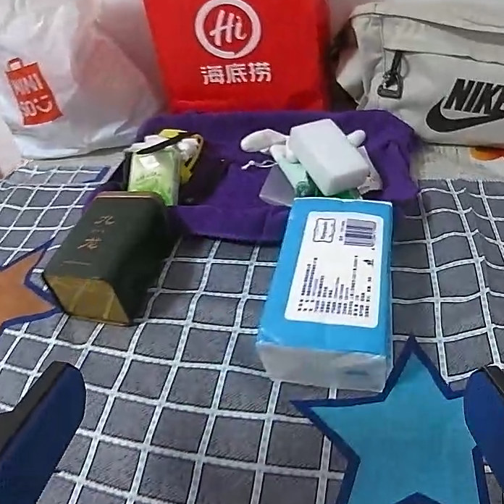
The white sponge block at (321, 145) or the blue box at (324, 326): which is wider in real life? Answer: The blue box.
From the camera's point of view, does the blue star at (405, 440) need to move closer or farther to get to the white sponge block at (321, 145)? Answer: Farther.
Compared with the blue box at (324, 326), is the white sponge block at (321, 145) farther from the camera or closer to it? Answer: Farther.
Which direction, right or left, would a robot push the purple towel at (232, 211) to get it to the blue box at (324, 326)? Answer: Right.
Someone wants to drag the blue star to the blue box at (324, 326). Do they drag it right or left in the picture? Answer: Left.
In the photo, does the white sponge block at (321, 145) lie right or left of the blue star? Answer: Left.
